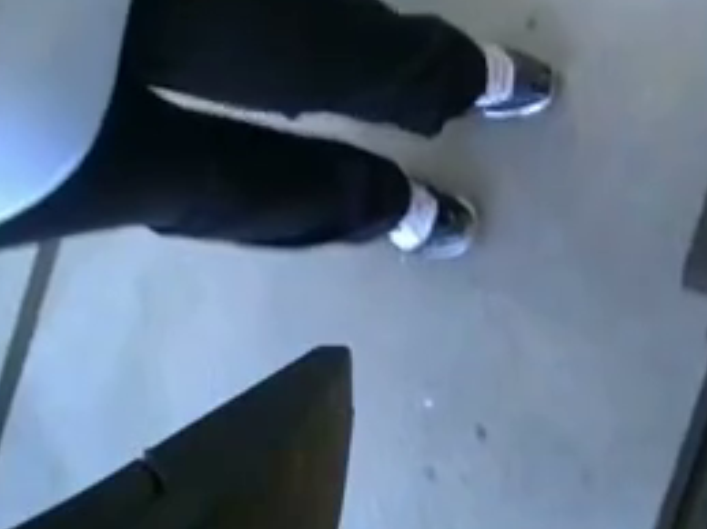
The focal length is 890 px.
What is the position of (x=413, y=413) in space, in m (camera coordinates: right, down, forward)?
(0.098, 0.232, 1.398)

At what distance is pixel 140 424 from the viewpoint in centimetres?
178.2

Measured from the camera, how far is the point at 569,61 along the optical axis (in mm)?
1297

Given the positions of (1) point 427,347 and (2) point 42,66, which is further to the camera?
(1) point 427,347

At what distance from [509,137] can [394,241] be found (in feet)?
0.79

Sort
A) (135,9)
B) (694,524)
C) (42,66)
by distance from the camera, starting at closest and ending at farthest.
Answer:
(694,524) < (42,66) < (135,9)

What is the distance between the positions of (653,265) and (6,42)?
879 mm

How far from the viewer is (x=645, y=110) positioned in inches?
47.82

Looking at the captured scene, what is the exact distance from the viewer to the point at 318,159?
110.8 cm

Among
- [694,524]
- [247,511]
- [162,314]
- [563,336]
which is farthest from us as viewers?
[162,314]

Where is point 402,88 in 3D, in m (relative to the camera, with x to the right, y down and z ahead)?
(0.059, -0.203, 1.022)

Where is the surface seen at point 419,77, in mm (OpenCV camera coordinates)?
(79, -219, 1033)

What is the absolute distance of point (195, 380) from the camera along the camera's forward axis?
67.03 inches

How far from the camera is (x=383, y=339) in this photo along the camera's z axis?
1.45 metres

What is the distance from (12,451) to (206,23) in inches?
59.87

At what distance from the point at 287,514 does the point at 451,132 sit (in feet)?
4.46

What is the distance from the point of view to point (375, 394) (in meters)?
1.45

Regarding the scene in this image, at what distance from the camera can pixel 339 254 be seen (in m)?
1.52

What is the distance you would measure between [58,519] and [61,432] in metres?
1.97

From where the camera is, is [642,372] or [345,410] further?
[642,372]

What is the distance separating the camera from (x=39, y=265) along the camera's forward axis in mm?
2043

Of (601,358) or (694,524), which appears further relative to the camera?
(601,358)
